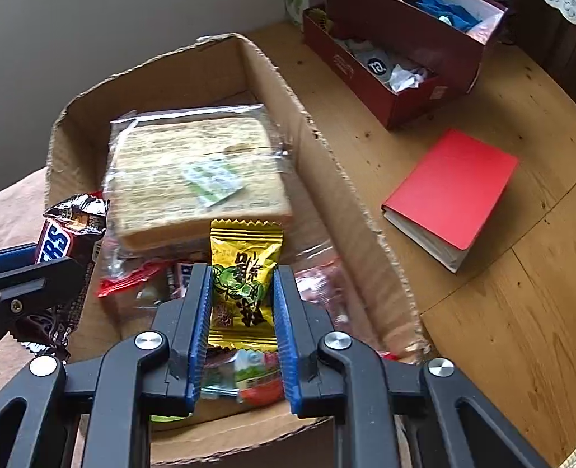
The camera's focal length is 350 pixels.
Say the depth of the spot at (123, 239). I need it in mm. 177 mm.
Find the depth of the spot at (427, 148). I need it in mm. 553 mm.
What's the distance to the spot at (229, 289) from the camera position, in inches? 4.8 in.
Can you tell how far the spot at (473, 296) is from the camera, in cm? 45.3 cm.
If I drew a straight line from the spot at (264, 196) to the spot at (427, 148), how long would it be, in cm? 45.3 cm.
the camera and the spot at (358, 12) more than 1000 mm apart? Nope.
